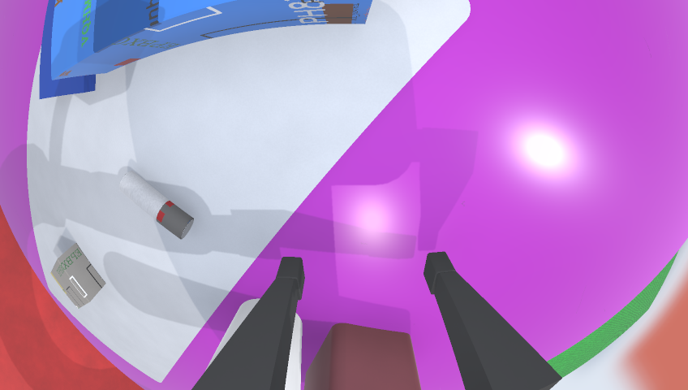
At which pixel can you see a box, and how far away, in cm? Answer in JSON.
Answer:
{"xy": [77, 276], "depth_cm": 13.2}

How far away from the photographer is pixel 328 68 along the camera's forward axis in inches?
3.85

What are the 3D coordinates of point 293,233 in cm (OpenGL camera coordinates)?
(-2.7, -2.0, -13.1)

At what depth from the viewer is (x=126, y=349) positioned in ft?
0.736

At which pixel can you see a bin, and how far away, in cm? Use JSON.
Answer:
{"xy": [363, 361], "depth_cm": 13.6}

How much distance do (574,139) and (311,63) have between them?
0.154 m

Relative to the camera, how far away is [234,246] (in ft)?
0.442

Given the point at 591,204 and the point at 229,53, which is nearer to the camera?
the point at 229,53

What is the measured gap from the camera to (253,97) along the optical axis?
102 millimetres

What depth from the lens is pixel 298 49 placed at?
0.308 ft

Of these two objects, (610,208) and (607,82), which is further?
(610,208)

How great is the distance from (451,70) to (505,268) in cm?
13.0

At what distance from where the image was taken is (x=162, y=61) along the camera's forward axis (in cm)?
9.2

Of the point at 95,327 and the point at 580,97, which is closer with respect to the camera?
the point at 580,97

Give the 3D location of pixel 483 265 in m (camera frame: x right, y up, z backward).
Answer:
(0.089, -0.045, -0.141)

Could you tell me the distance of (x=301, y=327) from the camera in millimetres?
156

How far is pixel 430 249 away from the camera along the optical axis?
0.135 meters

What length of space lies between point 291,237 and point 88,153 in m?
0.158

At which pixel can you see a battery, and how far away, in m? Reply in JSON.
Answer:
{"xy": [156, 205], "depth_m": 0.111}
